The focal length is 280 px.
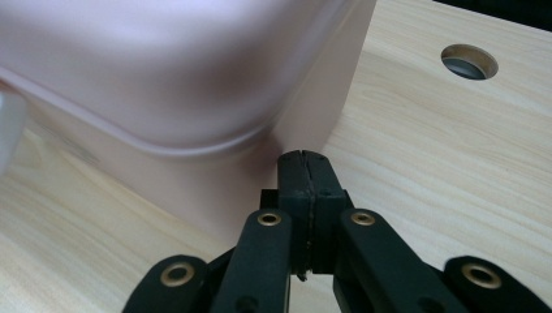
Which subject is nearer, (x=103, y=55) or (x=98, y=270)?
(x=103, y=55)

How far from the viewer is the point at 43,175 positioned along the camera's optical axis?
0.674 feet

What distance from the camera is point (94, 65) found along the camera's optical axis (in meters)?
0.07

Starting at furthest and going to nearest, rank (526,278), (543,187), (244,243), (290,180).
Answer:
1. (543,187)
2. (526,278)
3. (290,180)
4. (244,243)

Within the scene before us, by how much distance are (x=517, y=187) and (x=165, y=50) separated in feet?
0.78

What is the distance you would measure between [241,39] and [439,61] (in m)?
0.26

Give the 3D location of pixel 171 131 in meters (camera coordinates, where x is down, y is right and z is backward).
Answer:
(-0.006, -0.026, -0.072)

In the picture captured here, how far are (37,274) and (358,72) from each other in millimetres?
278

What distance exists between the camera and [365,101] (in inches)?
9.39

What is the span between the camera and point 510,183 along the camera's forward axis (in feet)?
0.65

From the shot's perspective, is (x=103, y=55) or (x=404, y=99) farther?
(x=404, y=99)

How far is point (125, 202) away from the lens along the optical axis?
0.634 feet

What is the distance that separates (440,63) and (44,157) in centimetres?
34.4

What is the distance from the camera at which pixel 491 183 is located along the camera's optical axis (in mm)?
198

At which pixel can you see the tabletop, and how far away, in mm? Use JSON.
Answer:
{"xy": [470, 61], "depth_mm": 279}

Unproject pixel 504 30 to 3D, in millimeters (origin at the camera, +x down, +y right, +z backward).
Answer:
(-127, 233, -286)

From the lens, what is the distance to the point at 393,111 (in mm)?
232

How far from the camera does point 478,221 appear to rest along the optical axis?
183mm
